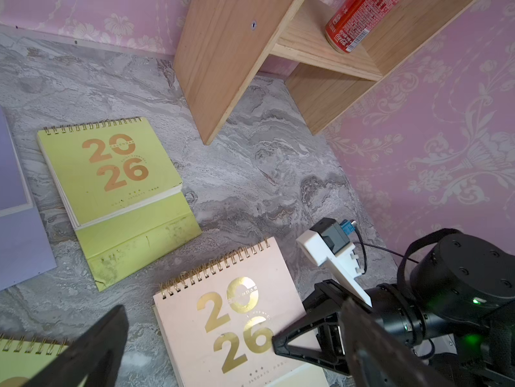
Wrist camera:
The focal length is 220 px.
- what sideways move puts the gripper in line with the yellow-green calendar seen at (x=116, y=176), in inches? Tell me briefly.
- Around 6.8in left.
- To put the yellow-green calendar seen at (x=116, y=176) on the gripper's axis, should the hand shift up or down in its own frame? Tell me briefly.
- It's down.
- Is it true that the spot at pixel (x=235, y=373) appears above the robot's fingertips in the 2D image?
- No.
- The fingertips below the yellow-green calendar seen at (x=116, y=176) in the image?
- Yes.
